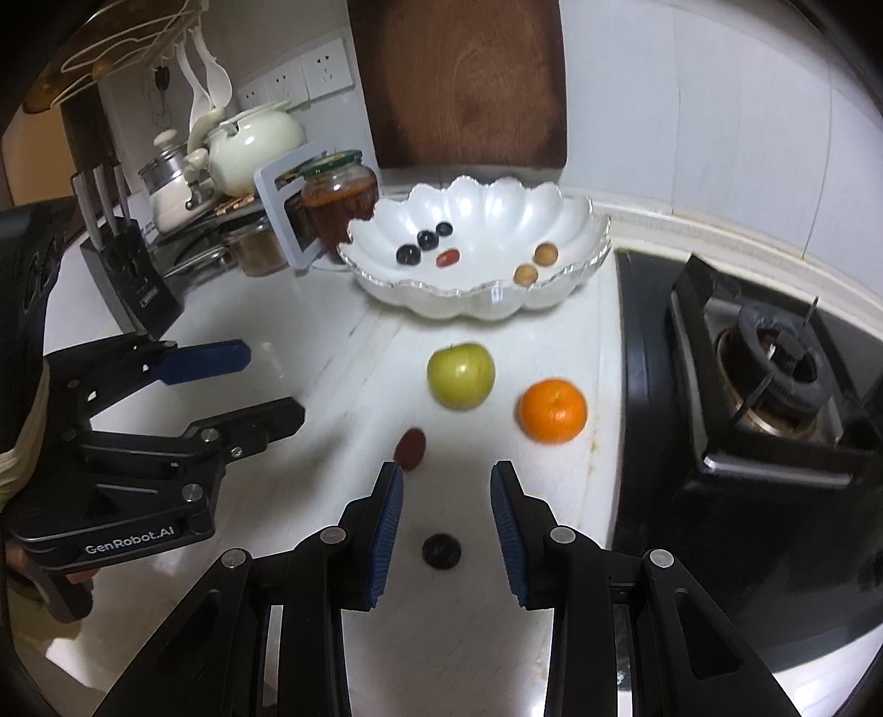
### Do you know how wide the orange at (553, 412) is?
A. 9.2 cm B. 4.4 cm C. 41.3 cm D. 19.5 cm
B

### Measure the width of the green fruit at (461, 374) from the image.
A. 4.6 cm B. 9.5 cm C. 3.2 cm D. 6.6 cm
A

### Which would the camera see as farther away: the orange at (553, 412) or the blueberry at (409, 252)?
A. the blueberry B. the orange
A

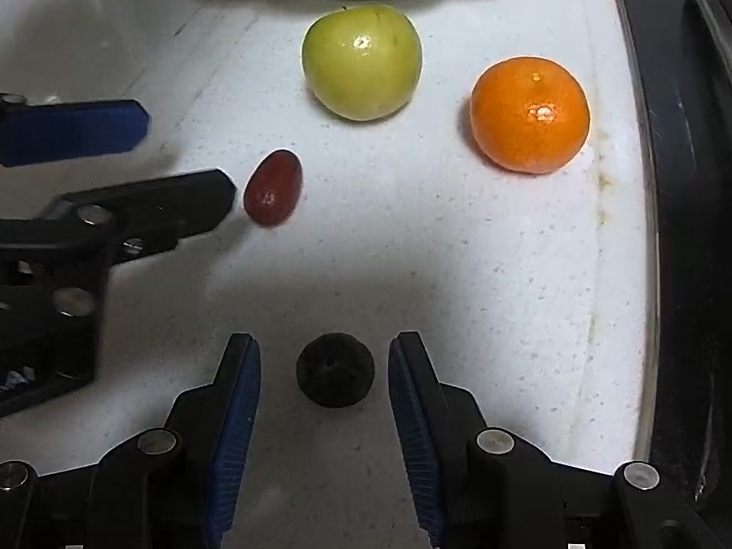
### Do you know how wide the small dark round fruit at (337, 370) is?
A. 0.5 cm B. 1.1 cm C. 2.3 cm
C

